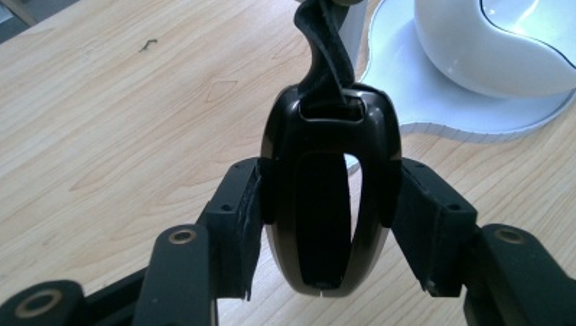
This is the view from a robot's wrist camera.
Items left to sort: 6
Which of the black key fob seen at column 328, row 201 and point column 443, row 55 is the camera farther from? Answer in a sentence. -> Point column 443, row 55 is further away.
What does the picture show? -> A black gripper holds a glossy dark oval object with a strap above a wooden table.
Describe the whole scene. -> Two black gripper fingers hold a shiny dark oval object with an open middle and a black strap at its top. Below is a light wood-grain surface. A rounded white object sits on a white base at the upper right.
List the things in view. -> A black gripper, a glossy dark oval object with a strap, a rounded white object on a white base, and a wooden table are in view.
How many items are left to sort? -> 6 items
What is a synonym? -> A synonym is a word that means the same or nearly the same as another word.
